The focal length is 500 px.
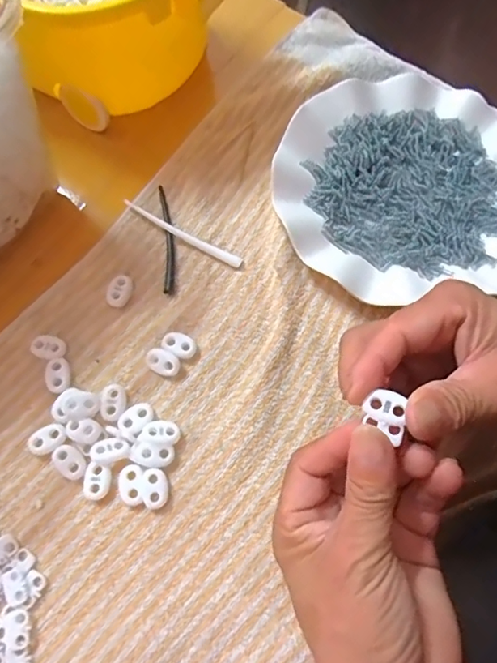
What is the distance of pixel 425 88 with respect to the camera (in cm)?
37.1

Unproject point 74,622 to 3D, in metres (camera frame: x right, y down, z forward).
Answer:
(-0.094, 0.157, 0.269)

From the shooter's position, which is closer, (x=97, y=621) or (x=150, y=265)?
(x=97, y=621)

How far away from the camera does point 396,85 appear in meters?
0.368

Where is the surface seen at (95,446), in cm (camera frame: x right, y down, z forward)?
(-9.0, 6.8, 29.3)

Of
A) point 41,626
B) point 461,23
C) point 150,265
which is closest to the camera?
point 41,626

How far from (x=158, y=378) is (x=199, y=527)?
0.303 feet

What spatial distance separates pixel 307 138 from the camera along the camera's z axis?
1.182 ft

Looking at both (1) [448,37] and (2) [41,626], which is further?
(1) [448,37]

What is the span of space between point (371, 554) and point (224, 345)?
15.8 centimetres

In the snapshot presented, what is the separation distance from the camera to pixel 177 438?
0.300 m

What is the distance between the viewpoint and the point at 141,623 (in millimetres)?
268

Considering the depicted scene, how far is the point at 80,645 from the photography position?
0.265 m

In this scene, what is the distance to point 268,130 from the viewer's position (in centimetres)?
38.3

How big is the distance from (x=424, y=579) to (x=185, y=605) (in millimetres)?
127

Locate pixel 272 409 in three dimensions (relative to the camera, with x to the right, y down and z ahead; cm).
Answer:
(1.5, 4.8, 30.8)

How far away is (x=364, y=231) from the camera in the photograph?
34.4 cm

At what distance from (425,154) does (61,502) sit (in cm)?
33.8

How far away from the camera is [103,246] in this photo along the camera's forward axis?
347 mm

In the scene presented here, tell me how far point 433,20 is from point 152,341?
1334 mm

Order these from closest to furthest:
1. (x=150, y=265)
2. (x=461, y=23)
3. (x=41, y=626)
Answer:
1. (x=41, y=626)
2. (x=150, y=265)
3. (x=461, y=23)

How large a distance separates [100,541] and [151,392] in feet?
0.294

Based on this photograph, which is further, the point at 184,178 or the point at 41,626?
the point at 184,178
